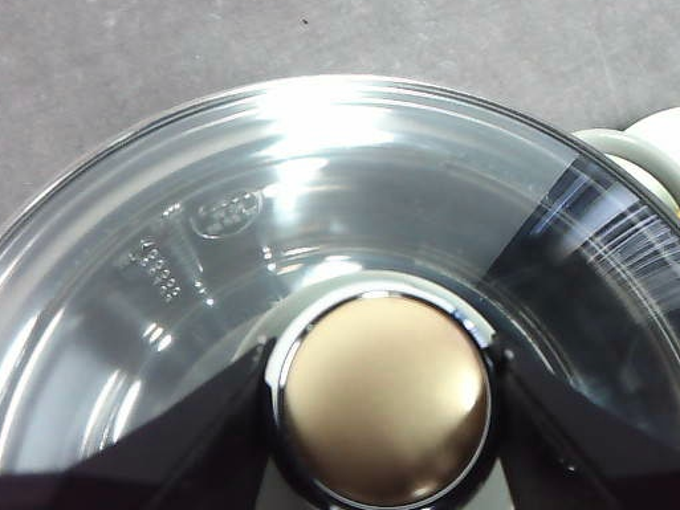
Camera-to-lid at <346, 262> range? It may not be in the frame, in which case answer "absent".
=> Its depth is about 234 millimetres.
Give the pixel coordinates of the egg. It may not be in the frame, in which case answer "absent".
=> absent
